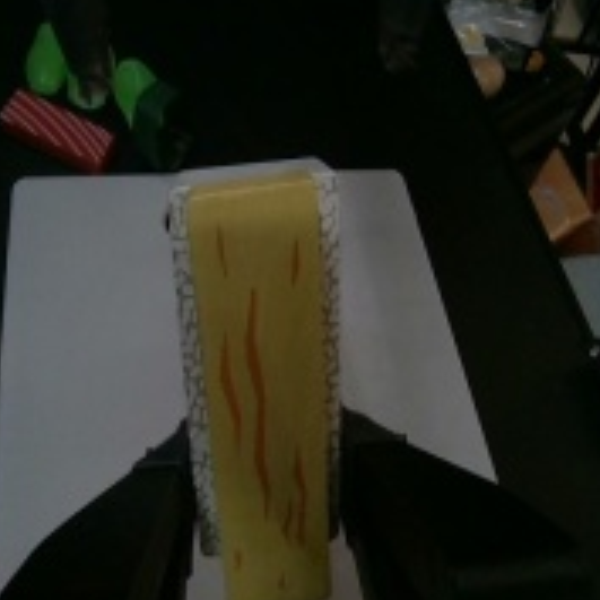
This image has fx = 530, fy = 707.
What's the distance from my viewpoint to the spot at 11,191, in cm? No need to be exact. 29
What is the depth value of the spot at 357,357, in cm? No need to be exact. 29
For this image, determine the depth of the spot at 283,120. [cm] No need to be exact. 36
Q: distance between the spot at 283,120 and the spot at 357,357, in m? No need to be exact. 0.14
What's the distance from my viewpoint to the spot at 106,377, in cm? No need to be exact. 26
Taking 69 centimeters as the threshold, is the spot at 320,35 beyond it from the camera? No
